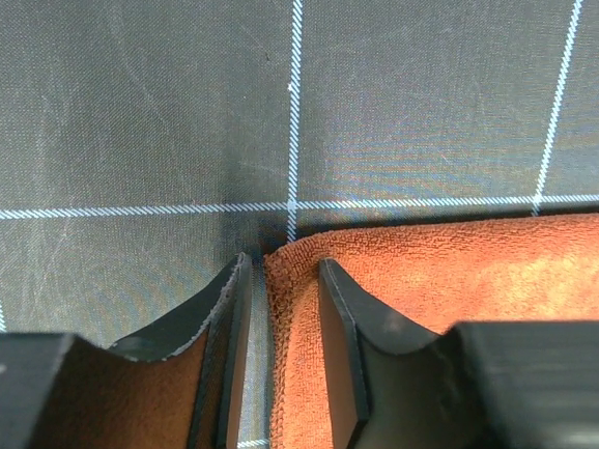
1. Straight-line distance, pixel (0, 265) to pixel (252, 402)? [cm] Answer in a sentence.
Pixel (252, 402) lies at a distance from pixel (0, 265) of about 10.9 cm.
2. Straight-line distance, pixel (398, 282) to pixel (364, 260)? [cm] Answer in a sentence.
Pixel (364, 260) lies at a distance from pixel (398, 282) of about 1.8 cm.
3. Straight-line distance, pixel (183, 259) to pixel (427, 115)? [cm] Answer in a sentence.
Pixel (427, 115) lies at a distance from pixel (183, 259) of about 10.4 cm.
4. For this image, determine the depth of pixel (364, 260). [cm] Answer in a sentence.
Pixel (364, 260) has a depth from the camera of 15.4 cm.
5. Depth estimate for pixel (252, 402), please. [cm] Answer in a sentence.
Relative to the camera, pixel (252, 402) sits at a depth of 17.3 cm.
6. which one is more distant pixel (108, 448) or pixel (183, 259)
Answer in a sentence.
Of the two, pixel (108, 448) and pixel (183, 259), the farther is pixel (183, 259).
7. From this vantage point, how far off is pixel (0, 265)? [cm] Answer in a sentence.
Seen from the camera, pixel (0, 265) lies at a depth of 13.6 cm.
